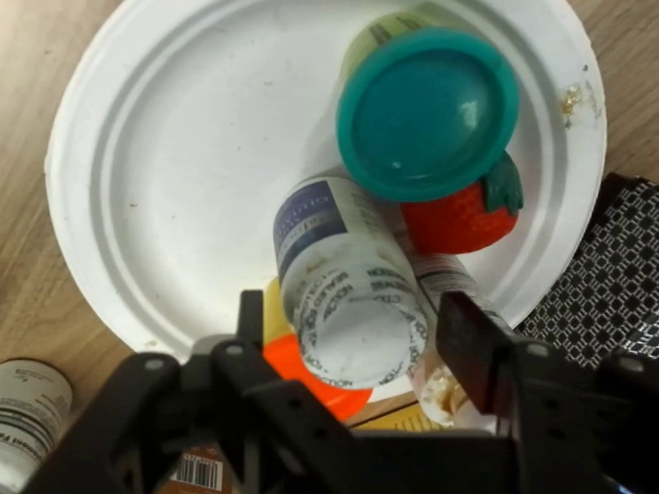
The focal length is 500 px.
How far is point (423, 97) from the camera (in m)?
0.146
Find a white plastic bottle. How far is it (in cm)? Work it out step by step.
Location: (338, 264)
Opposite edges: (283, 307), (407, 258)
Span in the image = sqrt((407 - 283)**2 + (307 - 258)**2) = 133 px
True span ~ 4.3 cm
Distance from the camera = focal length * true span / span in the image = 500 * 4.3 / 133 = 16.2 cm
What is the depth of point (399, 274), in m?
0.153
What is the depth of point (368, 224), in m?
0.171
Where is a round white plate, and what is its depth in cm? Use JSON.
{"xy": [205, 172], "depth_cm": 21.1}
